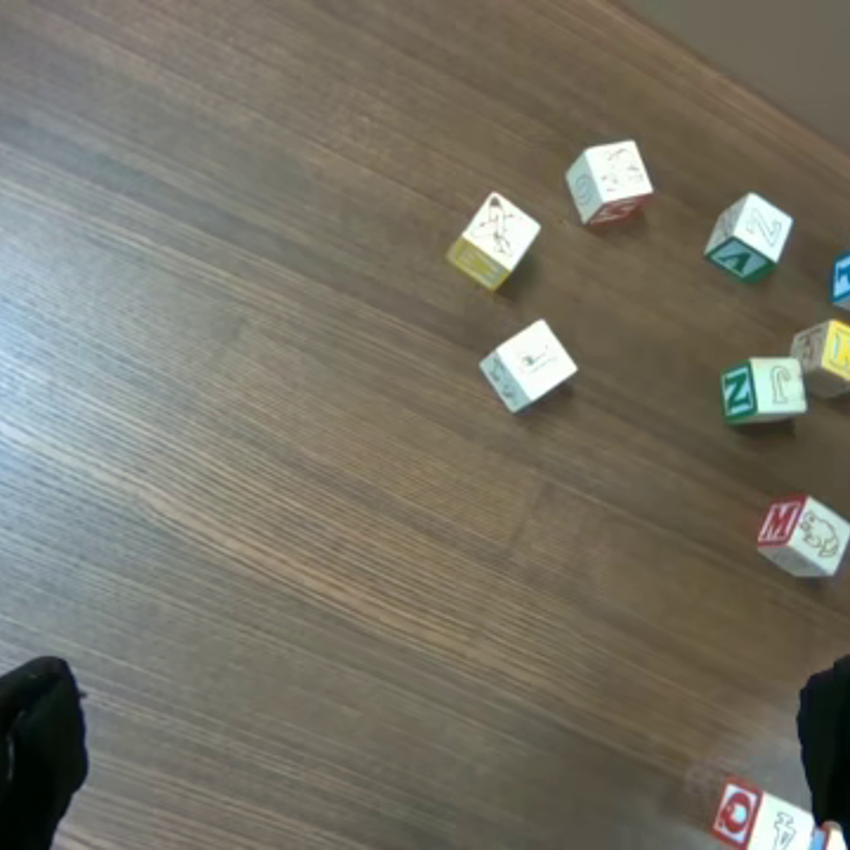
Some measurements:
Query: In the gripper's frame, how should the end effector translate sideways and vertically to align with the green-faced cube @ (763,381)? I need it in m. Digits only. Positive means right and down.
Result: +0.16, +0.08
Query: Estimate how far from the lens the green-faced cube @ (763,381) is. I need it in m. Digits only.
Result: 0.39
